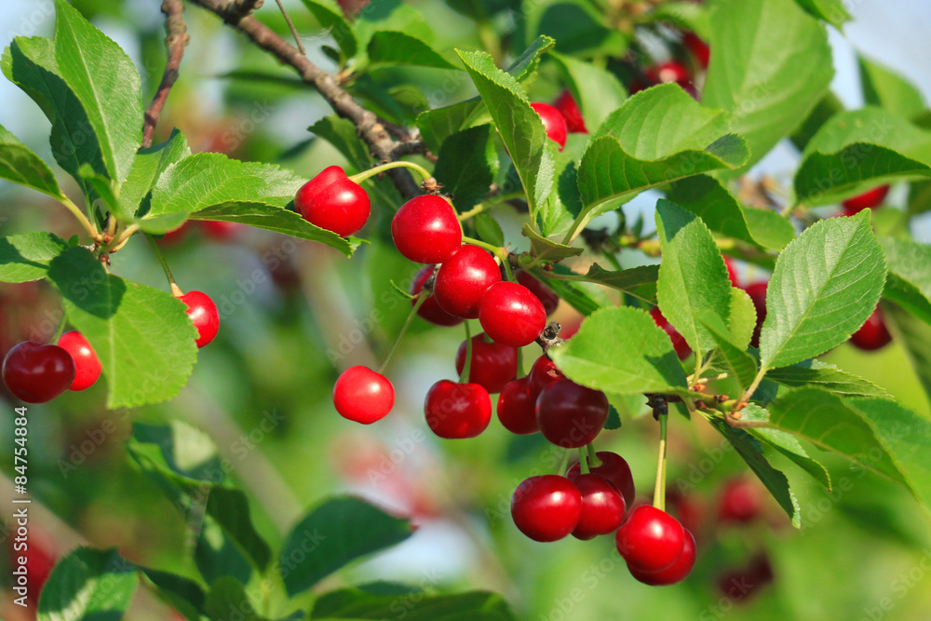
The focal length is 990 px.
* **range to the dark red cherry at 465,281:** 277 millimeters.
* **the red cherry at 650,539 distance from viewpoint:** 275 millimeters.
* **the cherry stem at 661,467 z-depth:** 284 millimeters.
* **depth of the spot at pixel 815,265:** 278 millimeters.
